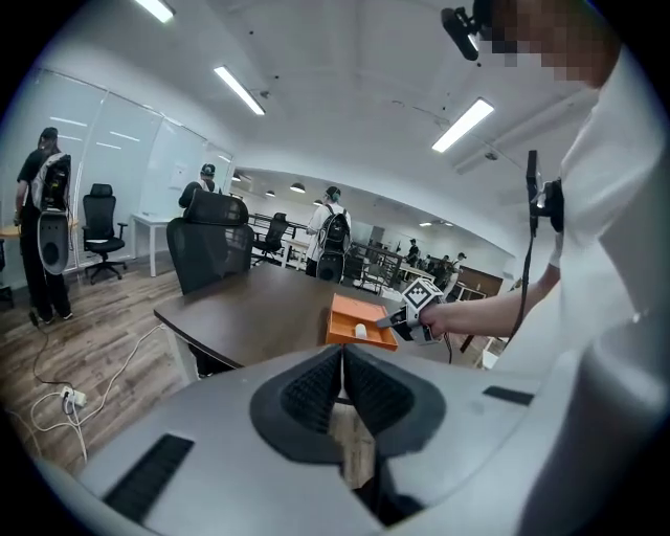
The depth of the point at (x=405, y=250) exceeds that of the point at (x=288, y=303) by 388 cm.
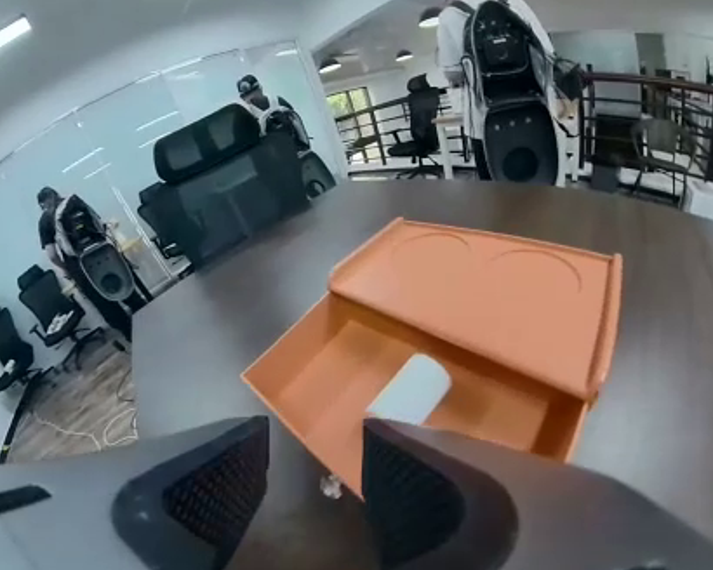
The depth of the point at (x=395, y=101) exceeds that of the point at (x=419, y=96) by 54 cm.
